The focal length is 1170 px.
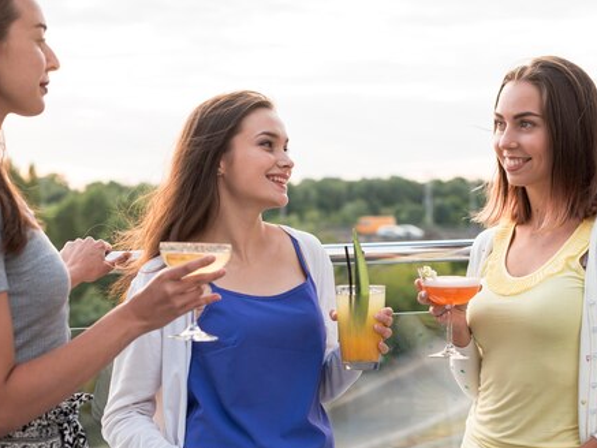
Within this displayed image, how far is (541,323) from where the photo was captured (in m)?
2.58

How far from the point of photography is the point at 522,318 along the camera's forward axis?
2.60 metres

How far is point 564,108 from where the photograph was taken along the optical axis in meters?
2.69

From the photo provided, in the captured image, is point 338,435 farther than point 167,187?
Yes

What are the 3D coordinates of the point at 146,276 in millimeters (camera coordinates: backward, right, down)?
(-2621, -342, 119)

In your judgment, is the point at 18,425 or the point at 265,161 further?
the point at 265,161

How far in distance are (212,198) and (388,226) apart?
73.4m

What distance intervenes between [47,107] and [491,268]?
1.18 m

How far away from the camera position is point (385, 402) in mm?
3667

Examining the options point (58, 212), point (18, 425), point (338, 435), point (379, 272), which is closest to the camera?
point (18, 425)

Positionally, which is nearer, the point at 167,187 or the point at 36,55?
the point at 36,55

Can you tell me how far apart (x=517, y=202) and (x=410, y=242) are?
684 mm

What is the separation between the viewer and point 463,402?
3.69 metres

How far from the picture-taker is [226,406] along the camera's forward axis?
253 cm

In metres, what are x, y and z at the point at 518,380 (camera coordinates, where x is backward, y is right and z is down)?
(-2.61, 0.49, 0.35)

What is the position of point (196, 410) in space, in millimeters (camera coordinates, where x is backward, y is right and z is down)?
(-2554, -225, 410)

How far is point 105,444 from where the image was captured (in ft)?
11.0

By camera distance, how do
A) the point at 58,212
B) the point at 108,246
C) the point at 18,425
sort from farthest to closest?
the point at 58,212 > the point at 108,246 > the point at 18,425

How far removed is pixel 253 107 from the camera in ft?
8.89

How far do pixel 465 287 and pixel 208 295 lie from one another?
79 cm

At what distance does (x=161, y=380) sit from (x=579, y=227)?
1.01 m

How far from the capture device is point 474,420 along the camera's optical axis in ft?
8.99

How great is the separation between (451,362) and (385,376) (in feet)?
3.01
